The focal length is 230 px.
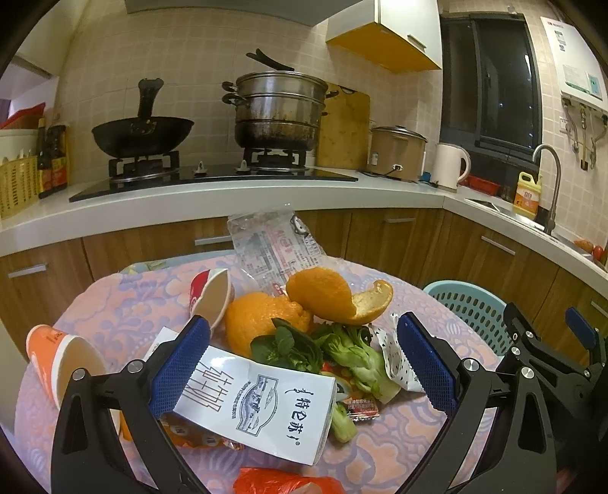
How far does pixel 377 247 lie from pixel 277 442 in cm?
63.5

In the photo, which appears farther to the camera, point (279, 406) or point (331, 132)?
point (331, 132)

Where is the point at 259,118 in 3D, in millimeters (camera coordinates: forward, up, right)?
(576, 376, -124)

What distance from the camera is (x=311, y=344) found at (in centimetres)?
16.7

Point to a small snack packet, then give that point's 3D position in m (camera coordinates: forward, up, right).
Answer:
[361, 410], at (0.155, -0.129, 0.047)

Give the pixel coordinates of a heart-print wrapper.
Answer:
[395,357]

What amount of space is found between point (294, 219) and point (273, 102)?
477mm

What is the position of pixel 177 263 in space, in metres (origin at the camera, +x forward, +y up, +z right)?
(0.324, -0.018, -0.195)

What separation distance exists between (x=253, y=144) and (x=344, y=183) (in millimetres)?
299

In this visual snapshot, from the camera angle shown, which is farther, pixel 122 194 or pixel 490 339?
pixel 490 339

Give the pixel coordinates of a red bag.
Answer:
[281, 484]

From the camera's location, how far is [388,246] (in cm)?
69.6

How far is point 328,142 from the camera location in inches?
40.80

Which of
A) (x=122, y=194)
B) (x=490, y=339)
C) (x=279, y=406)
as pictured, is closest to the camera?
(x=279, y=406)

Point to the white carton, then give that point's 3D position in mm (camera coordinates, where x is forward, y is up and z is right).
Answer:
(262, 407), at (106, -85, -22)

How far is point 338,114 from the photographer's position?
1.00 m

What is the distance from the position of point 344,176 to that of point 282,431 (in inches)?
24.18

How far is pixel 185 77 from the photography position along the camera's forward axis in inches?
25.21

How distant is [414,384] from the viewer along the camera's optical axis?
16.7 cm

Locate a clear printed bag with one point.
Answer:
(274, 247)

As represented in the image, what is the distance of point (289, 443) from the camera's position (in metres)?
0.09

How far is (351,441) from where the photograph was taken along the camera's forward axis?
135mm
